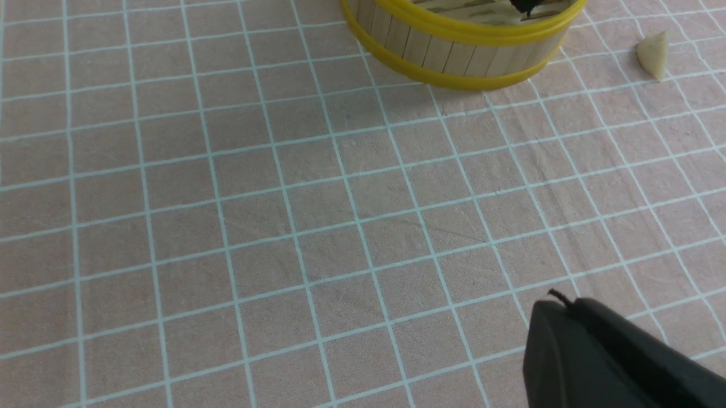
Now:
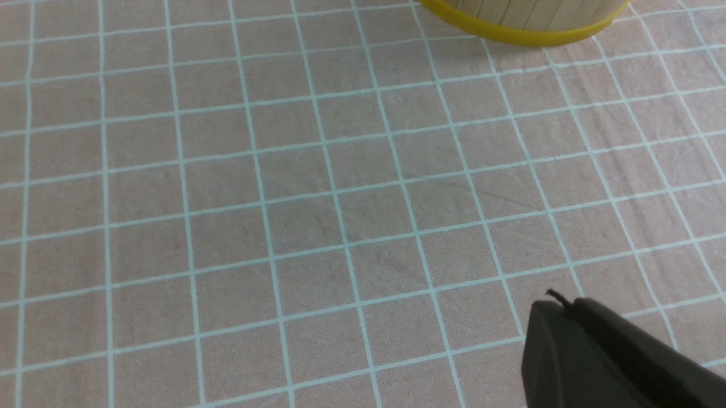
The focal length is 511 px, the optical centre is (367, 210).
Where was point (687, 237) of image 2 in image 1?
[617, 260]
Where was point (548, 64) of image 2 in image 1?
[488, 107]
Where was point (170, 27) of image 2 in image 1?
[134, 82]
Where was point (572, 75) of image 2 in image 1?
[509, 115]
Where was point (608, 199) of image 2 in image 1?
[545, 229]
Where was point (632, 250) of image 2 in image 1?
[568, 275]
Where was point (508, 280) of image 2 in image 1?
[457, 309]
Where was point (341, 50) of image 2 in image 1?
[297, 100]
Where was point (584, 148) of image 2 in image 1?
[522, 183]
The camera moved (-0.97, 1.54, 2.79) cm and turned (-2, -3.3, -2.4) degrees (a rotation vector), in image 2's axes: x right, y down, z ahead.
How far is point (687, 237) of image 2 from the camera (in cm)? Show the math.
Same point in image 1: (617, 260)
Lens distortion: small
With the camera's turn undone = (617, 260) rotated by (2, 3.3, 2.4) degrees = (652, 255)
Shift in x = 652 - 687 = -35 px
Pixels from centre = 652 - 367 = 285 px
Depth = (focal length · move right - pixels from centre · move ahead) / shift = (511 · (-0.97) - 285 · 2.79) / (-35) = (-495.67 - 795.15) / (-35) = -1290.82 / (-35) = 36.9 cm
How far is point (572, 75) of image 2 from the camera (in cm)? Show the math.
Same point in image 1: (509, 115)
Lens distortion: small
With the camera's turn undone = (509, 115) rotated by (2, 3.3, 2.4) degrees = (547, 101)
Shift in y = 101 - 75 = 26 px
Pixels from centre = 101 - 210 = -109 px
Depth = (focal length · move down - pixels from centre · move ahead) / shift = (511 · 1.54 - (-109) · 2.79) / 26 = (786.94 - (-304.11)) / 26 = 1091.05 / 26 = 42.0 cm
